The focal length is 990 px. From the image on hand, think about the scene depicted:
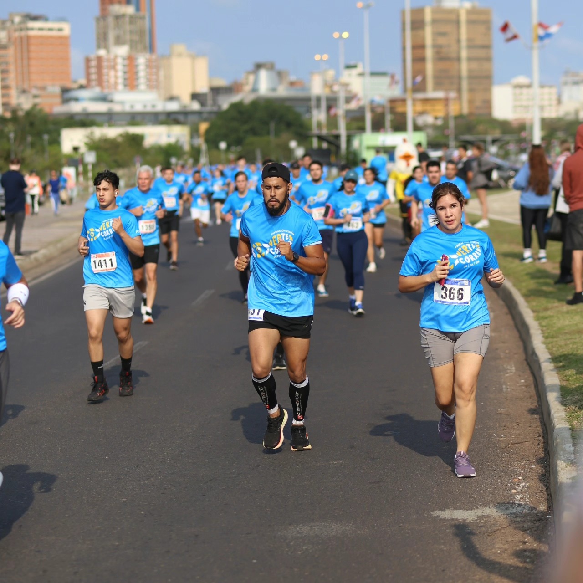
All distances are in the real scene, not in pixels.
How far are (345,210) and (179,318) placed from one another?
2688mm

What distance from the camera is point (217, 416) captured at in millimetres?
7855

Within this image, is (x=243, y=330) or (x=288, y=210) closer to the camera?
(x=288, y=210)

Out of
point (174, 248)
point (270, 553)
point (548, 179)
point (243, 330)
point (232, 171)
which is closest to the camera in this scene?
point (270, 553)

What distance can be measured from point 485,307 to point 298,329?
49.2 inches

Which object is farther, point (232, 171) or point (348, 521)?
point (232, 171)

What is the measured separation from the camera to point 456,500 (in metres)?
5.64

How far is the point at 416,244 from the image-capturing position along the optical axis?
248 inches

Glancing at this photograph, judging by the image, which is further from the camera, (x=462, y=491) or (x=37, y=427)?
(x=37, y=427)

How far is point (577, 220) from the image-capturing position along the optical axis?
38.2 ft

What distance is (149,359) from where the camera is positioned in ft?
34.3

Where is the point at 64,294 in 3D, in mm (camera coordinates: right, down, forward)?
(-3785, 57, 16422)

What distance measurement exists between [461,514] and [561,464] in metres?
0.71

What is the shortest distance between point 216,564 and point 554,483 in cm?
207

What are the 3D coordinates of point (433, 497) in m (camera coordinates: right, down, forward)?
(0.82, 1.19, 5.71)

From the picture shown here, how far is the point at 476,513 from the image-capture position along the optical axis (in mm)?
5414

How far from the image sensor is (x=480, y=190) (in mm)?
23203

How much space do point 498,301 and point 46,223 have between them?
76.6 feet

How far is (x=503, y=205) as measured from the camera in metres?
33.3

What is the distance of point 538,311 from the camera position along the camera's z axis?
1195 cm

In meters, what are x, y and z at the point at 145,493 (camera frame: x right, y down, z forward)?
(-0.87, 1.21, 5.90)

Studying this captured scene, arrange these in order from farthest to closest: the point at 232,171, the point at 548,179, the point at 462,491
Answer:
1. the point at 232,171
2. the point at 548,179
3. the point at 462,491

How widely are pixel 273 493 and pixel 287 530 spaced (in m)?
0.67
